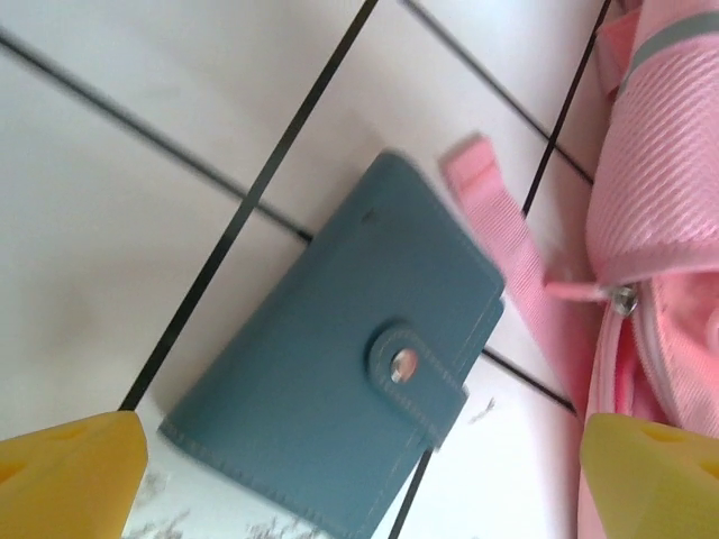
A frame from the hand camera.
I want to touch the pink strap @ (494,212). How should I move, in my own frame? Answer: right by 54 mm / up by 14 mm / forward by 104 mm
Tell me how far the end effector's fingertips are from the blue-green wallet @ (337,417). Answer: approx. 38 mm
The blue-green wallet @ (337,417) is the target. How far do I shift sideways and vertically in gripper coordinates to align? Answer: left by 7 mm / down by 24 mm
